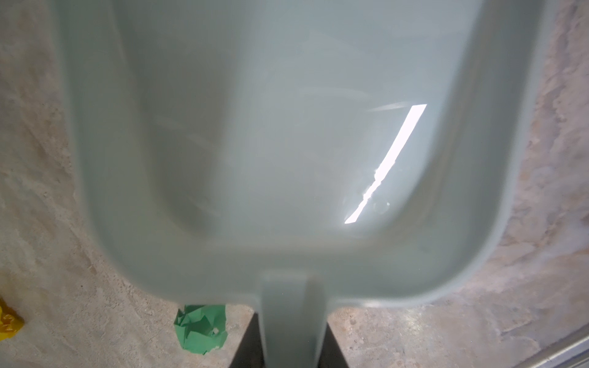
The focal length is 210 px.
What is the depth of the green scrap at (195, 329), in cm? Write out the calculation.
True size ~ 3.6 cm
Edge pixels: (175, 330), (225, 329)
Apparent size = sqrt((225 - 175)**2 + (330 - 329)**2) = 50 px
Distance from the camera = focal length * true size / apparent size = 210 * 3.6 / 50 = 15.1 cm
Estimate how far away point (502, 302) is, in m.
0.129
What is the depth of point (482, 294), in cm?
12.9
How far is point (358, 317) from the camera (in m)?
0.148
